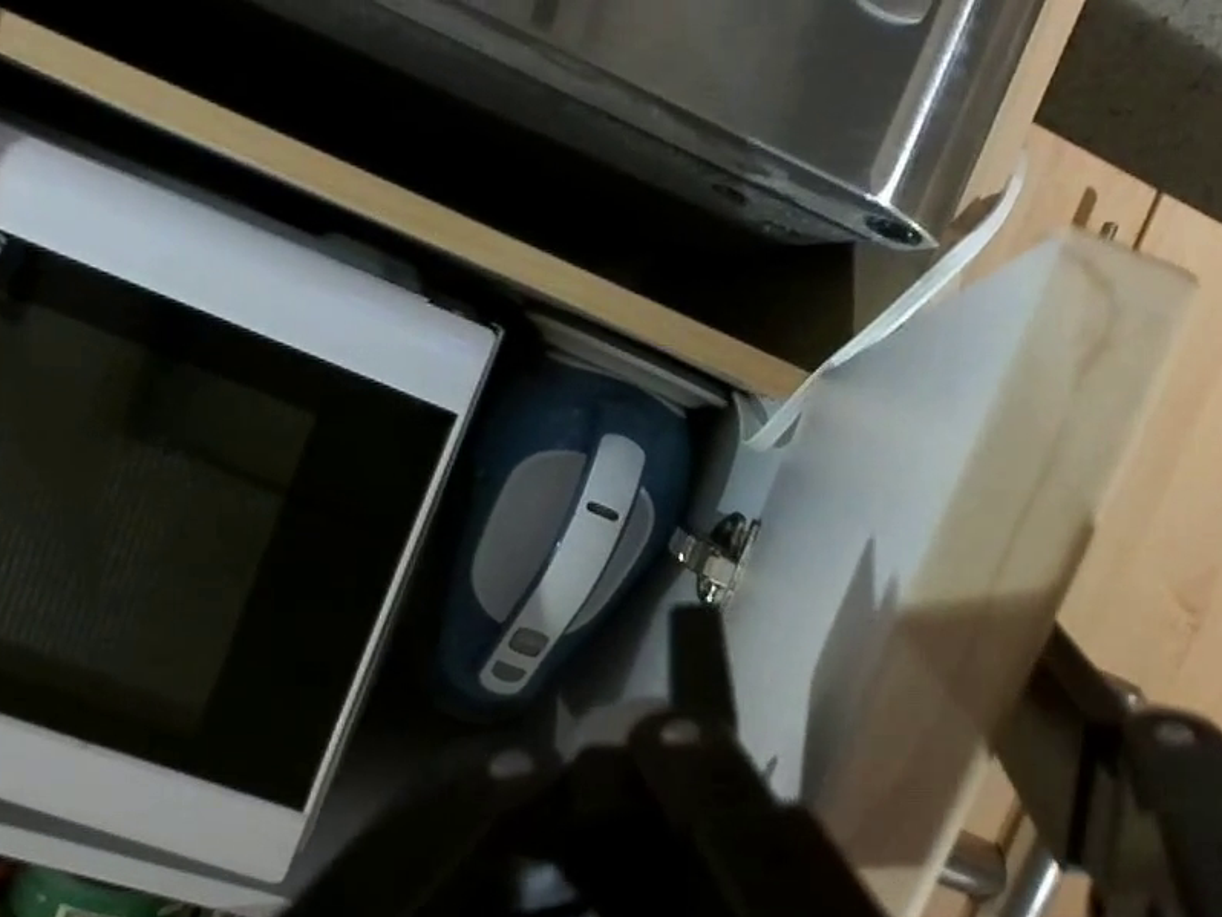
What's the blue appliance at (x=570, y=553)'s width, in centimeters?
9.7
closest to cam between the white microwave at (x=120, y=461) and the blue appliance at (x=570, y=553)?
white microwave
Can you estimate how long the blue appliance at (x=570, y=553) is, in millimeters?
209
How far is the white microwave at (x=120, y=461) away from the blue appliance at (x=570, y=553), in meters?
0.228
